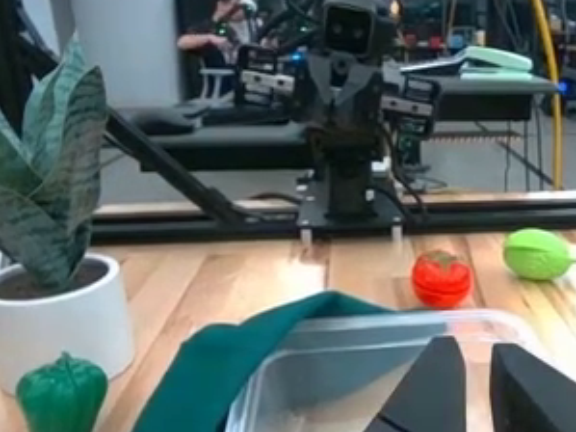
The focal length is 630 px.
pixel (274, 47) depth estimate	0.614m
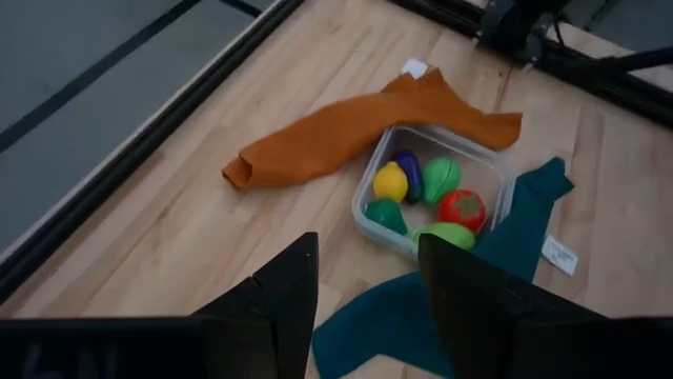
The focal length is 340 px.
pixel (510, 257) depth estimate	0.357m
